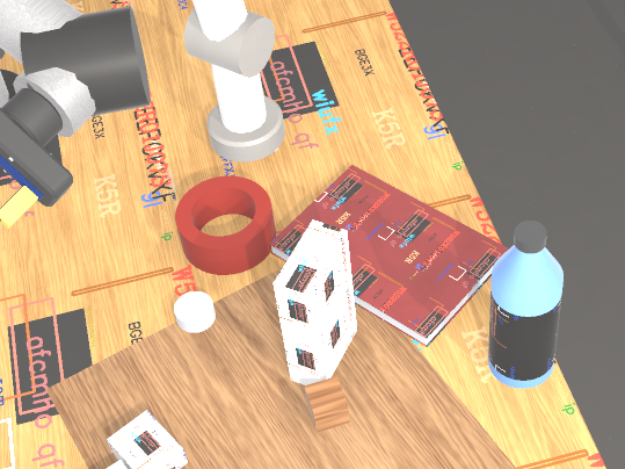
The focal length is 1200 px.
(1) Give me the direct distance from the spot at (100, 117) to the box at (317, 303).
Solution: Approximately 0.54 m.
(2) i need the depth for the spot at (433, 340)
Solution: The camera is 1.31 m from the spot at (433, 340).
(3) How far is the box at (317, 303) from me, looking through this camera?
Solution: It's roughly 1.18 m from the lens.
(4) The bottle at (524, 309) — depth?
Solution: Estimated at 1.15 m.
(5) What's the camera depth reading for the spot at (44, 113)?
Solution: Somewhere near 1.24 m.
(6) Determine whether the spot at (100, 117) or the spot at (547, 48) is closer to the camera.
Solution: Looks like the spot at (100, 117).
